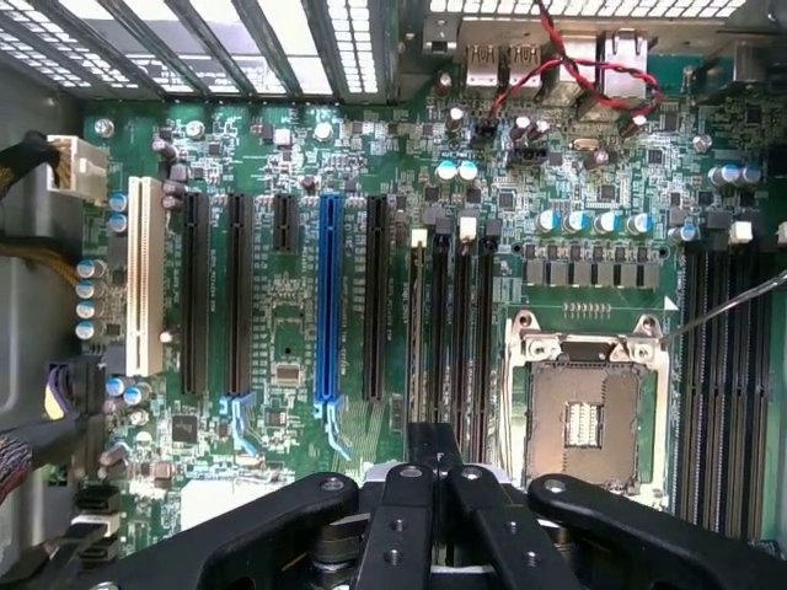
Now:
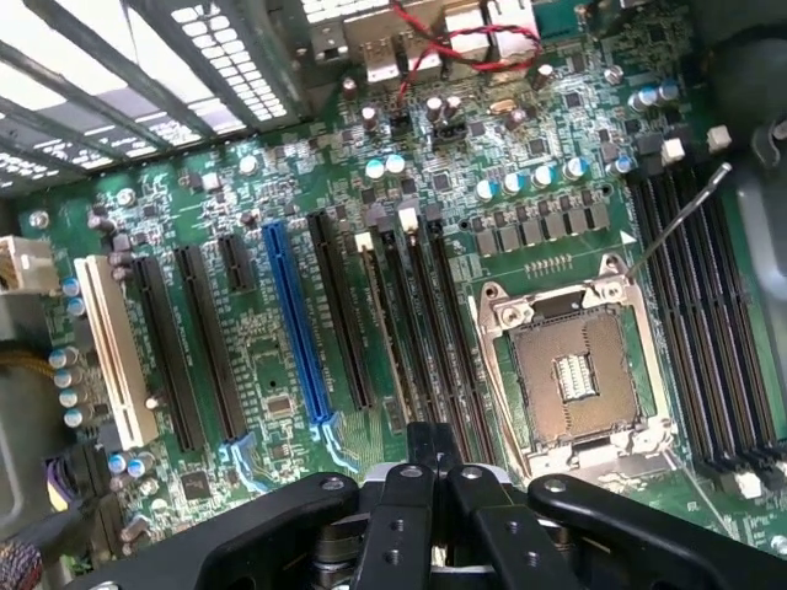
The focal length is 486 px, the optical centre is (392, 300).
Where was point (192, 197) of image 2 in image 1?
[259, 147]
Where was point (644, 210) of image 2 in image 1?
[696, 283]
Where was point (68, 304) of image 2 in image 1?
[110, 218]
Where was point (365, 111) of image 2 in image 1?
[454, 111]
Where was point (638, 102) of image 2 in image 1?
[719, 176]
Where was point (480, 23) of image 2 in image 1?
[594, 58]
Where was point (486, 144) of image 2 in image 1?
[559, 176]
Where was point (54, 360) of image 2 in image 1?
[82, 269]
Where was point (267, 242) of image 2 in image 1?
[322, 212]
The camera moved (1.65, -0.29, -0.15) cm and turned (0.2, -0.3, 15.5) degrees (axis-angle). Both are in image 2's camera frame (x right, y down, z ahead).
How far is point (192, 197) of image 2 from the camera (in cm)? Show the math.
Same point in image 1: (259, 147)
Lens distortion: small
Without the rotation = (259, 147) rotated by (-0.2, 0.3, -15.5) degrees = (226, 190)
Shift in x = 226 - 192 = 34 px
Pixels from centre = 226 - 392 = -166 px
Depth = (focal length * move right - pixels from centre * move ahead) / shift = (486 * 1.65 - (-166) * (-0.15)) / 34 = (801.9 - 24.9) / 34 = 777 / 34 = 22.9 cm
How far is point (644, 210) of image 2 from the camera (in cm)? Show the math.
Same point in image 1: (696, 283)
Lens distortion: small
Without the rotation = (696, 283) rotated by (-0.2, 0.3, -15.5) degrees = (684, 203)
Shift in x = 684 - 644 = 40 px
Pixels from centre = 684 - 392 = 292 px
Depth = (focal length * move right - pixels from centre * move ahead) / shift = (486 * 1.65 - 292 * (-0.15)) / 40 = (801.9 - (-43.8)) / 40 = 845.7 / 40 = 21.1 cm
